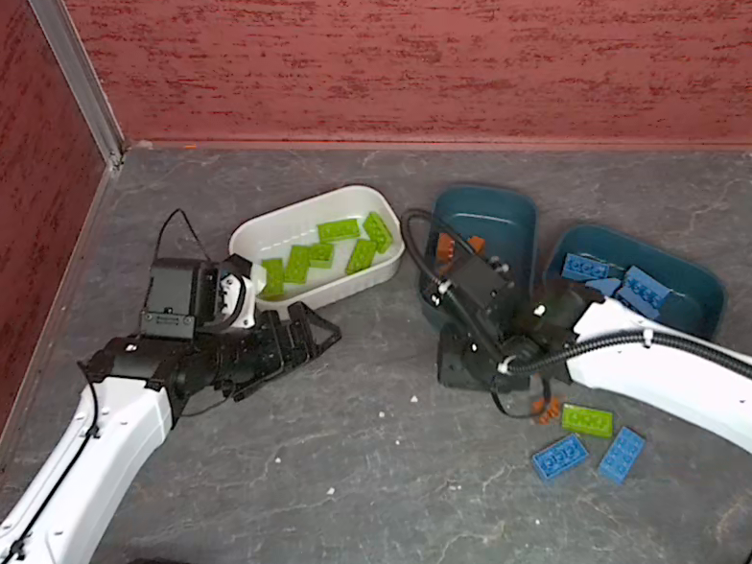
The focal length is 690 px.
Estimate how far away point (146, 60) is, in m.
1.15
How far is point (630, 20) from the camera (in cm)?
108.5
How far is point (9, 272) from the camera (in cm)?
95.8
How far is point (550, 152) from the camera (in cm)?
125.3
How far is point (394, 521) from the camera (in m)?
0.84
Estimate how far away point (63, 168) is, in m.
1.12
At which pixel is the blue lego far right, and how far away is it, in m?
(624, 452), 0.875 m
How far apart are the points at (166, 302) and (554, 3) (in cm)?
72.2
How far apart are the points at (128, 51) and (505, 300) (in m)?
0.81
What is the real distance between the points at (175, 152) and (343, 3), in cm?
42.9
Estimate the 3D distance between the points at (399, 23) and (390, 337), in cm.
48.1
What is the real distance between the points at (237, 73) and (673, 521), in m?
0.92
